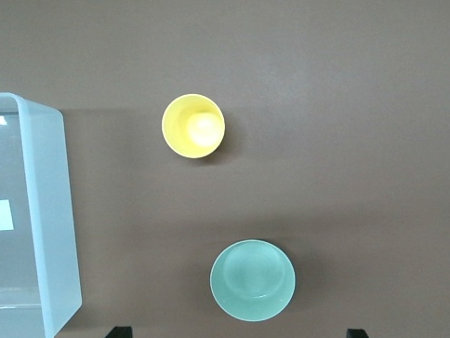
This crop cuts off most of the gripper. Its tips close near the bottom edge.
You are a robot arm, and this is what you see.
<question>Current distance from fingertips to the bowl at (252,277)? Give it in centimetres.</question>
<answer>about 38.6 cm</answer>
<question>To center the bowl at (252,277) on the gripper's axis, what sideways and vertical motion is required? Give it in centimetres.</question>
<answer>0.8 cm left, then 9.2 cm down</answer>
